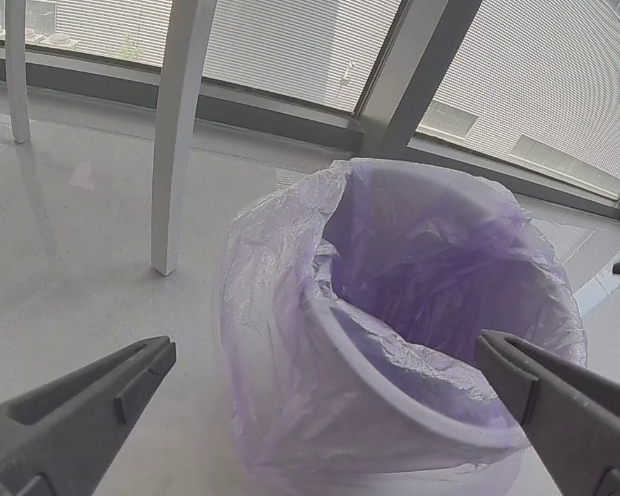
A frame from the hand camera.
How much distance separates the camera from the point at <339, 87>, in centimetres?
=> 68.9 centimetres, roughly.
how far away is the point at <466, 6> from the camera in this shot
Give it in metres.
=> Around 0.436 metres.
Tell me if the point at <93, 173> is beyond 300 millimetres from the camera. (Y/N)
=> Y
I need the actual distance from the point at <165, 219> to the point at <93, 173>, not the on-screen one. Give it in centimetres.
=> I'd say 24.7 centimetres.
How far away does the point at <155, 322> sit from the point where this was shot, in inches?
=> Its depth is about 13.9 inches.
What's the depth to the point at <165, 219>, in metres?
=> Its depth is about 0.312 metres.
